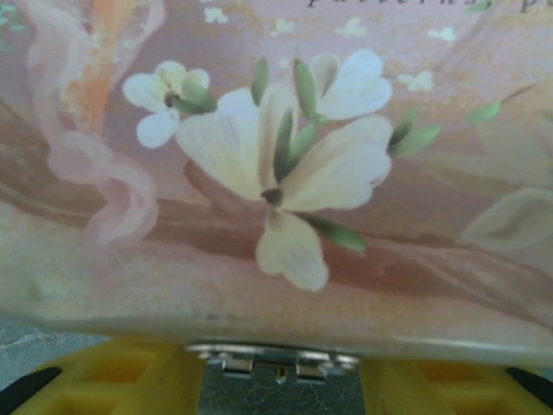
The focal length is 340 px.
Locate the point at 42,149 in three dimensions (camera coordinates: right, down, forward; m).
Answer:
(-0.043, -0.010, 0.061)

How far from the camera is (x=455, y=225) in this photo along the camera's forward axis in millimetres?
57

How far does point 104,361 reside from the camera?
0.069 meters

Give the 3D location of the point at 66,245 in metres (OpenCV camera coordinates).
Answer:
(-0.037, 0.007, 0.059)

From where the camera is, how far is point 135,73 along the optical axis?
0.062 m

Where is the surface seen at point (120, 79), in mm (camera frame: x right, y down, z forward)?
(-29, -23, 62)

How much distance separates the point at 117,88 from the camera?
62 millimetres

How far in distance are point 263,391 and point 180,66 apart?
10.1 centimetres

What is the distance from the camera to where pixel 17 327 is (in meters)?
0.119

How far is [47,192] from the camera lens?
60 millimetres

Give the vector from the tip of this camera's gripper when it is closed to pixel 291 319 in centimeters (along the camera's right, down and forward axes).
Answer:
(0.2, -1.6, -3.7)

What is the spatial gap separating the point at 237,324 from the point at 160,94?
0.141ft

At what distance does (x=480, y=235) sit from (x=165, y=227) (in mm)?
54

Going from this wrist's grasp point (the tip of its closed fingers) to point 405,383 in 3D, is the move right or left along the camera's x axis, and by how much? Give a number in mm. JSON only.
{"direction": "right", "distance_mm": 22}

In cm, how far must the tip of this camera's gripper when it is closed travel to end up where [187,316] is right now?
4.4

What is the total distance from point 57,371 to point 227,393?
2.43 inches

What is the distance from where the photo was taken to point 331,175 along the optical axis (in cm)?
5.9

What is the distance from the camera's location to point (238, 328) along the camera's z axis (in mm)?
56

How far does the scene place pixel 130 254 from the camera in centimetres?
5.8

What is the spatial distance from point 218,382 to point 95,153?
3.39 inches

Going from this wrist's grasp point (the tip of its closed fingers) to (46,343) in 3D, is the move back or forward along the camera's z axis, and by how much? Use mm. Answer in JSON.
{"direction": "forward", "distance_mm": 24}

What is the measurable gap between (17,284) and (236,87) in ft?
0.169
